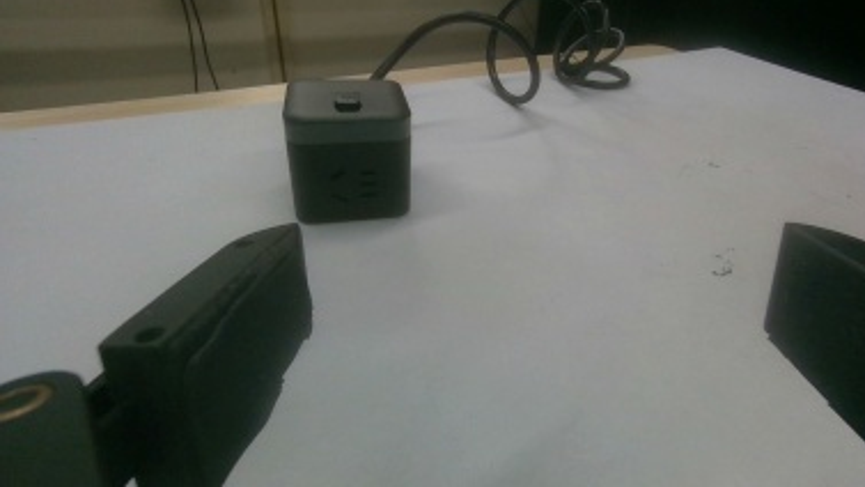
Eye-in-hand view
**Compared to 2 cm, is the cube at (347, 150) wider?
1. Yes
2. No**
1

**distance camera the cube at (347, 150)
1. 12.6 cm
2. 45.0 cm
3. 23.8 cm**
3

